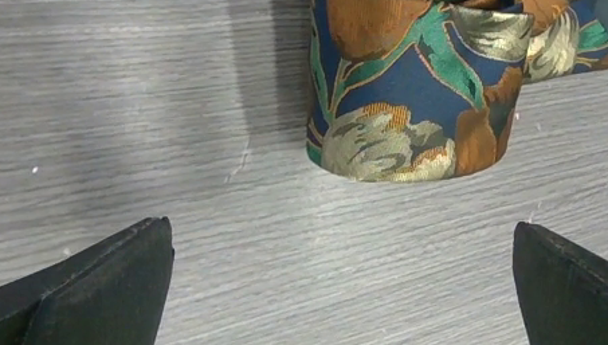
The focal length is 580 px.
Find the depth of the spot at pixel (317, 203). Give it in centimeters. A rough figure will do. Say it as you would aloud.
Twenty-four centimetres
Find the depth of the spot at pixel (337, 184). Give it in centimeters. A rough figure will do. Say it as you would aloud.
Twenty-four centimetres
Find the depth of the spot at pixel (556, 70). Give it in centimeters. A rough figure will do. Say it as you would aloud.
Twenty-seven centimetres
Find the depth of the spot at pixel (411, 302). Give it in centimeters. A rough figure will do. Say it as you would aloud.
Twenty-seven centimetres
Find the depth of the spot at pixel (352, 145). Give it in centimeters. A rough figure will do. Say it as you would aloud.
Nineteen centimetres
